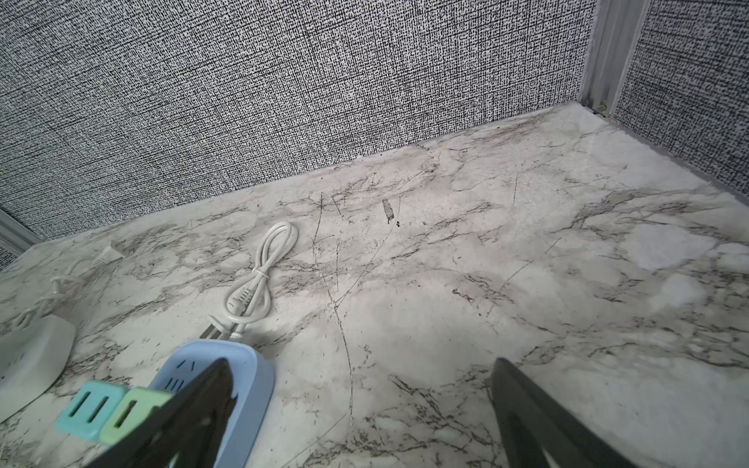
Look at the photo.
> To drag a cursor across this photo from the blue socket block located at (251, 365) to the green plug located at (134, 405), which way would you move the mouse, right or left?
Left
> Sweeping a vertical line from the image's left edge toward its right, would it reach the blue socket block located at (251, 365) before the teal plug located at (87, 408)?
No
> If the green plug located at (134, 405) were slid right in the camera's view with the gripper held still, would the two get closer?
Yes
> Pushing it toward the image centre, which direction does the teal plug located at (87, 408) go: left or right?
Right
